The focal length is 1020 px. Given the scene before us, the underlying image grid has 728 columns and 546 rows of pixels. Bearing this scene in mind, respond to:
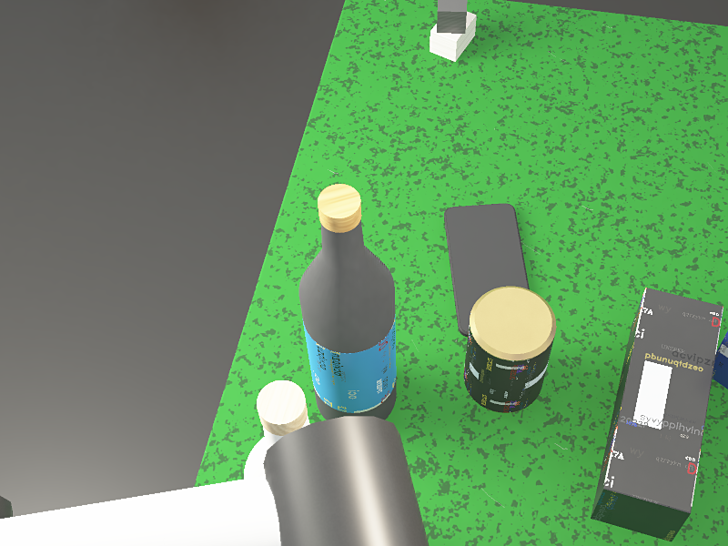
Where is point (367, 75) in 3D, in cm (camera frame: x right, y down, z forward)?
(0.4, -22.8, 118.8)

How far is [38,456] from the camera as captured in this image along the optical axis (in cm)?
164.3

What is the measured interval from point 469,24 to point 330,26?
3.339 ft

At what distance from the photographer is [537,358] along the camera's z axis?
866mm

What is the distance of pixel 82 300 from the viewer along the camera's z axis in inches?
70.93

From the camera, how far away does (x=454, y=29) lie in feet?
3.836

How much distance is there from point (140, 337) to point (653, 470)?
43.67 inches

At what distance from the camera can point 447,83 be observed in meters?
1.178

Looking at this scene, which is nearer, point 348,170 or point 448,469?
point 448,469

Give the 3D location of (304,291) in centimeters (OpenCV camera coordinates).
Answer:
(-4.6, 1.4, 79.7)

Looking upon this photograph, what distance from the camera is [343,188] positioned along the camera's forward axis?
2.357 ft

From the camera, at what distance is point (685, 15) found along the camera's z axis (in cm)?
214.0

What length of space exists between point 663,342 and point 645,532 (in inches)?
6.49

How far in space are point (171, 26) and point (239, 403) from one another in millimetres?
1398

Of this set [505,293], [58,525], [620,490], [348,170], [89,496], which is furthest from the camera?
[89,496]

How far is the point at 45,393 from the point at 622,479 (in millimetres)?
1142

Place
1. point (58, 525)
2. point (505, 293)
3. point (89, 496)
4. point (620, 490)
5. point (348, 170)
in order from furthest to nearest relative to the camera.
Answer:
point (89, 496) > point (348, 170) > point (505, 293) > point (620, 490) > point (58, 525)

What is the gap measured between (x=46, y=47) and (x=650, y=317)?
1.619m

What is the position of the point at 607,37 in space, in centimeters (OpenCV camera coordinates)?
(28.7, -27.8, 120.9)

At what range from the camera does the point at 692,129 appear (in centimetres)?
112.8

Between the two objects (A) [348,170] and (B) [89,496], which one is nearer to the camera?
(A) [348,170]

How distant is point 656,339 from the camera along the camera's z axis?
90.5 cm
